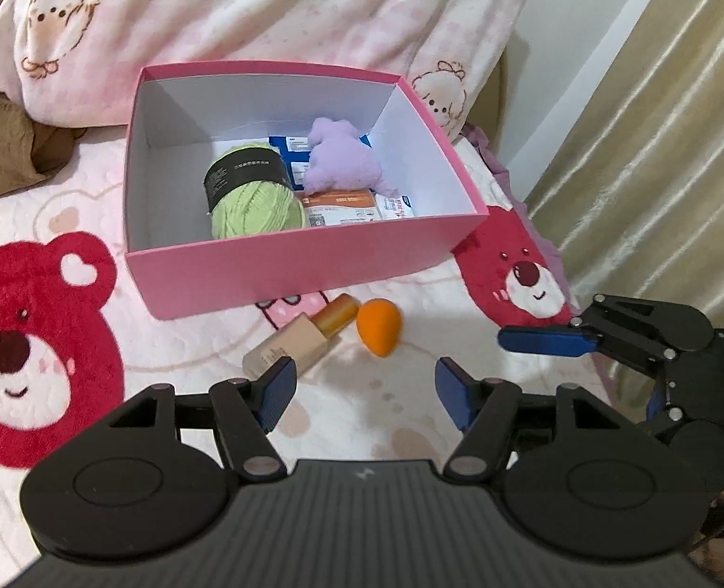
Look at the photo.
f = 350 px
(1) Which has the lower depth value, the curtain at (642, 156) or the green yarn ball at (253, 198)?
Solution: The green yarn ball
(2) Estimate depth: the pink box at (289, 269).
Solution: 10.1 in
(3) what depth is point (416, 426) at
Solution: 11.7 in
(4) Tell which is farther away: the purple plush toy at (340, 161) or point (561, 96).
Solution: Point (561, 96)
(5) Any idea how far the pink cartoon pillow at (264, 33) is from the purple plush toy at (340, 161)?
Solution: 6.8 in
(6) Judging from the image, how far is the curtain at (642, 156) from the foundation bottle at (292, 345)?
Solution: 30.0 in
